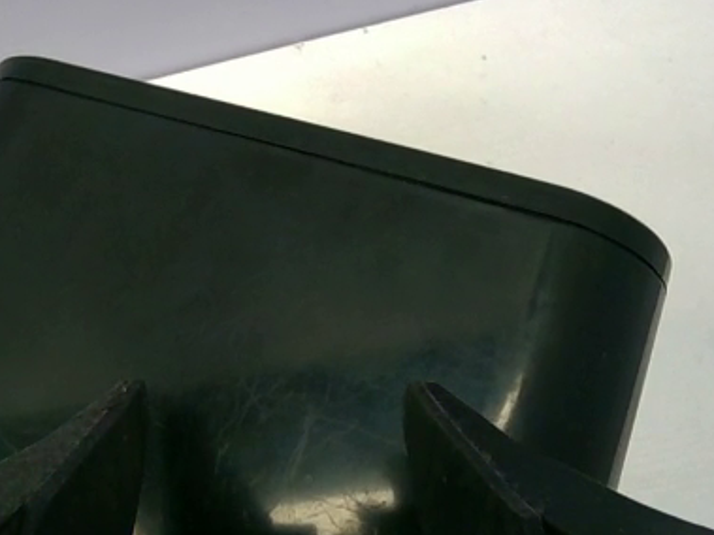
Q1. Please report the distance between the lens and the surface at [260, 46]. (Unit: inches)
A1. ~15.8 in

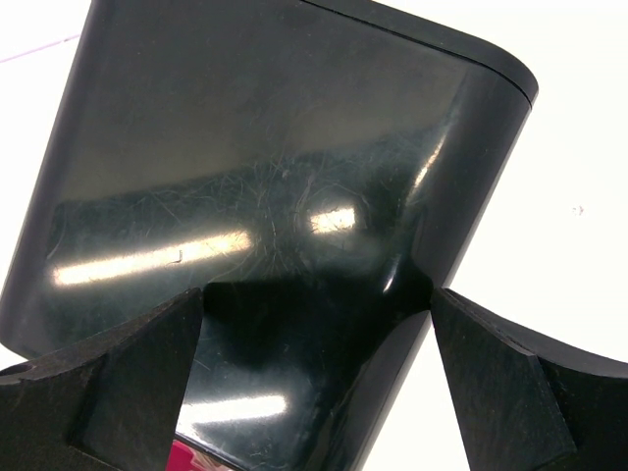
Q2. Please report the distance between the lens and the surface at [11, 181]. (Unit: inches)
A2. ~14.8 in

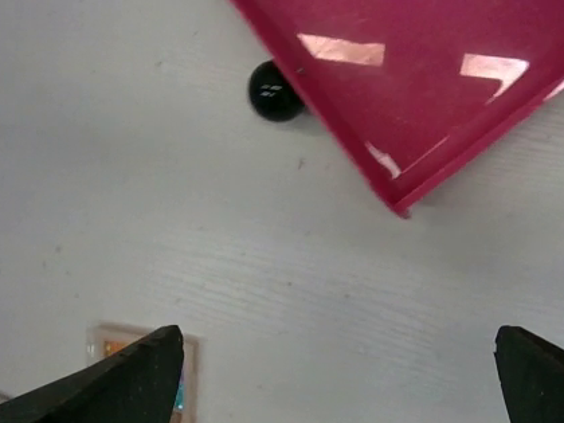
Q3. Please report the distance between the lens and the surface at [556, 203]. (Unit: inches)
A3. ~9.8 in

